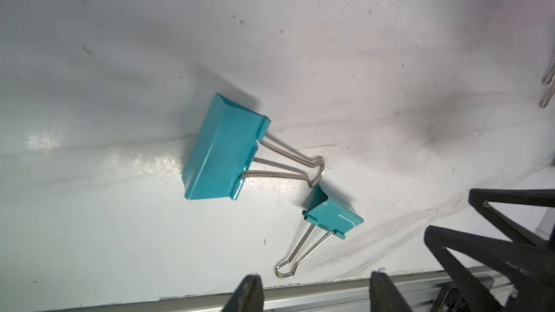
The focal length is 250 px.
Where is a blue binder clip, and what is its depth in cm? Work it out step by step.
Position in the image: (328, 213)
Edges: (274, 269), (343, 200)
Apparent span = √((343 − 274)² + (269 − 200)²) = 98 px
Real span ≈ 8.1 cm
Distance = focal length × real span / apparent span = 250 × 8.1 / 98 = 20.7 cm
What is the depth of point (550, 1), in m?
0.291
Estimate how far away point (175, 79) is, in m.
0.130
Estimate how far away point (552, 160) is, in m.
0.504
